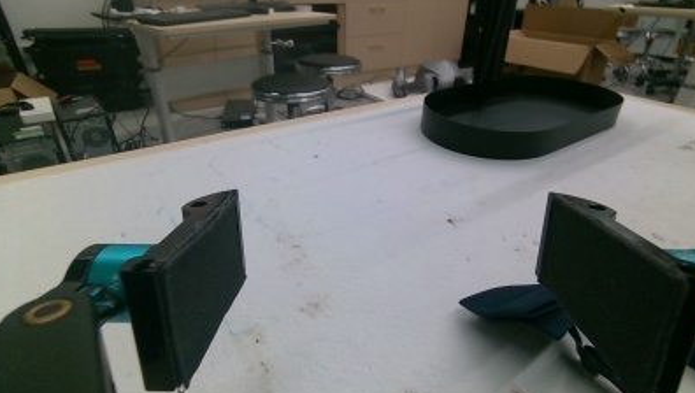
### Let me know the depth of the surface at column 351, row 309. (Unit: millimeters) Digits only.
209

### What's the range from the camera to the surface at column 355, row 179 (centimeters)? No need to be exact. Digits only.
34

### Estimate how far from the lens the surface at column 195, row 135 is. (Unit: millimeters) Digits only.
2103

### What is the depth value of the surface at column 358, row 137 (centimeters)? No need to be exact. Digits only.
42

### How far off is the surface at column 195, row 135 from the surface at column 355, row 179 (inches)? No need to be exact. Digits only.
78

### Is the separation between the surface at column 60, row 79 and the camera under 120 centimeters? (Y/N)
N.

